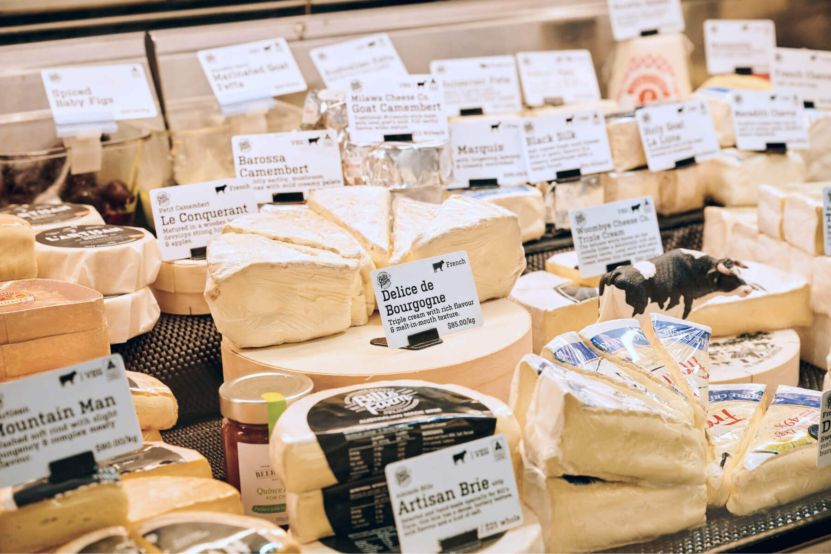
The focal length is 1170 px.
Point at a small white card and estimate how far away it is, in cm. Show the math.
Position in the image: (454, 495)
Edge pixels: (395, 518), (512, 473)
Apparent size = sqrt((512 - 395)**2 + (518 - 473)**2) = 125 px
Actual size ~ 8.1 cm
Depth = focal length * actual size / apparent size = 1170 * 8.1 / 125 = 75.8 cm
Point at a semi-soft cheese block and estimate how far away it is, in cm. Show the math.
Position in the image: (377, 415)
Edge pixels: (270, 447), (504, 405)
Apparent size = sqrt((504 - 270)**2 + (447 - 405)**2) = 238 px
Actual size ~ 15.9 cm
Depth = focal length * actual size / apparent size = 1170 * 15.9 / 238 = 78.2 cm
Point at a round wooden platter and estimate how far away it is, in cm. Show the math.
Position in the image: (386, 363)
Edge pixels: (224, 366), (530, 349)
Apparent size = sqrt((530 - 224)**2 + (366 - 349)**2) = 306 px
Actual size ~ 25.1 cm
Depth = focal length * actual size / apparent size = 1170 * 25.1 / 306 = 96.0 cm
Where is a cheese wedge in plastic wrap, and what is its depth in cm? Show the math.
Position in the image: (606, 433)
Edge pixels: (528, 408), (703, 462)
Apparent size = sqrt((703 - 528)**2 + (462 - 408)**2) = 183 px
Actual size ~ 12.4 cm
Depth = focal length * actual size / apparent size = 1170 * 12.4 / 183 = 79.3 cm
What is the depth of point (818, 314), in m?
1.204
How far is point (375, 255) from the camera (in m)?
1.043
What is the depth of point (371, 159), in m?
1.216
